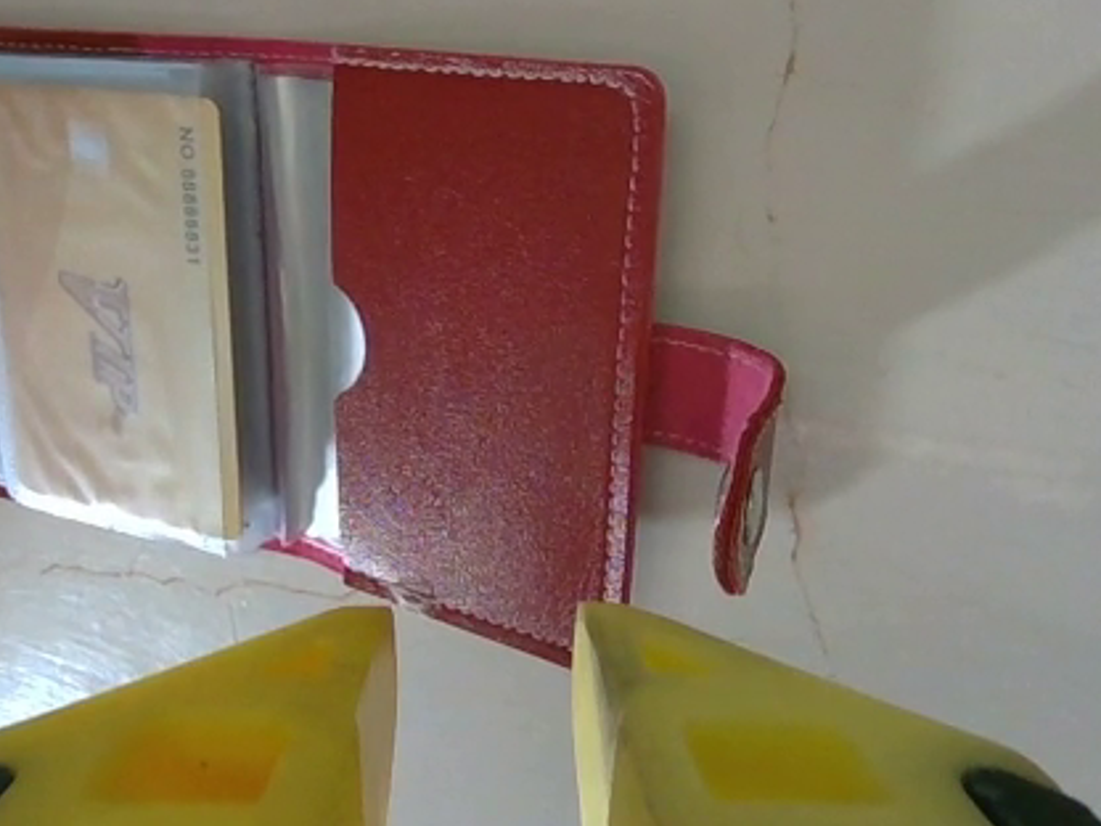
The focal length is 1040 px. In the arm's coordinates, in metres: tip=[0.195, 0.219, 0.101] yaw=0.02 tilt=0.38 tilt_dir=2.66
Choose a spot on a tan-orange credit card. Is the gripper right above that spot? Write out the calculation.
Tan-orange credit card: pixel (117, 311)
Going straight down, the gripper lands at: (652, 361)
Gap right in the picture: about -0.102 m
Gap up in the picture: about -0.002 m
Picture right, in the arm's axes = (cos(yaw), sin(yaw)) = (cos(0.02), sin(0.02)) = (1.000, 0.020)
Picture up, in the arm's axes = (-sin(yaw), cos(yaw)) = (-0.020, 1.000)
Move = gap right * picture right + gap up * picture up = -0.102 * (1.000, 0.020) + (-0.002) * (-0.020, 1.000) = (-0.102, -0.004) m
Goal = tip + move = (0.195, 0.219) + (-0.102, -0.004) = (0.093, 0.215) m
Length of the move = sqrt((-0.102)^2 + (-0.004)^2) = 0.102 m
Lined up (within 0.02 m)? 0.102 >= 0.02, so no
